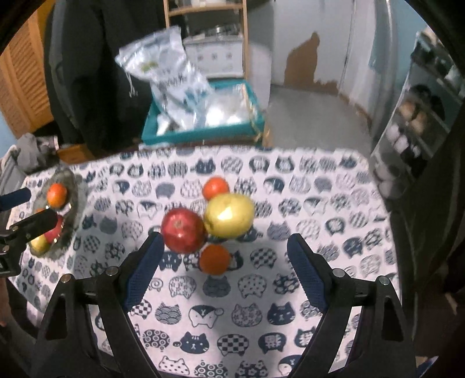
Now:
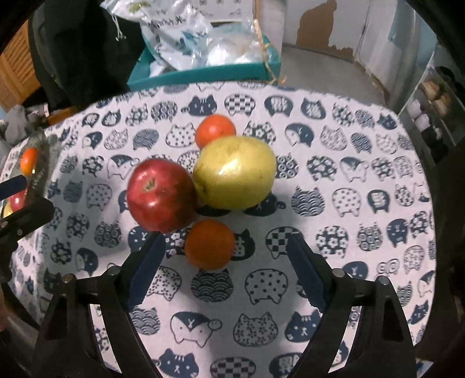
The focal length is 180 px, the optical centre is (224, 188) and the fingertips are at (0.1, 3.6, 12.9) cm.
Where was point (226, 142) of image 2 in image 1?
[223, 198]
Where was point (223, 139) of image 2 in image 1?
[221, 195]
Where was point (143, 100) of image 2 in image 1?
[161, 159]
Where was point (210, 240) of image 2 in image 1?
[215, 257]
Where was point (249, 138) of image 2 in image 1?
[237, 193]
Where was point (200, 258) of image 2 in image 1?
[208, 270]
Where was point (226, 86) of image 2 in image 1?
[222, 151]
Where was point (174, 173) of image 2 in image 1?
[192, 216]
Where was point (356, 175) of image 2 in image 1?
[316, 209]
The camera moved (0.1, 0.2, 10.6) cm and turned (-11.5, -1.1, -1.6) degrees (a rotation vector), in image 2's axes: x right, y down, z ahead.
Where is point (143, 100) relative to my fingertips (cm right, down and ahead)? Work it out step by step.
In image 1: (161, 159)
Lens distortion: too large to triangulate
Estimated depth ≈ 23.4 cm
Right of the camera ≈ -12.6 cm
Down from the camera ≈ -13.6 cm
Offset = (right, down, depth) - fingertips = (-12.6, -13.6, 23.4) - (0.1, 3.6, 12.9) = (-12.7, -17.2, 10.5) cm
Would the fingertips close on that exact spot? no
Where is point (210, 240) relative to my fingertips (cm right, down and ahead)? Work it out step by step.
In image 1: (215, 257)
Lens distortion: too large to triangulate
Estimated depth ≈ 13.7 cm
Right of the camera ≈ -1.2 cm
Down from the camera ≈ 4.1 cm
Offset = (right, down, depth) - fingertips = (-1.2, 4.1, 13.7) - (0.1, 3.6, 12.9) = (-1.3, 0.5, 0.8) cm
Would the fingertips close on that exact spot? maybe
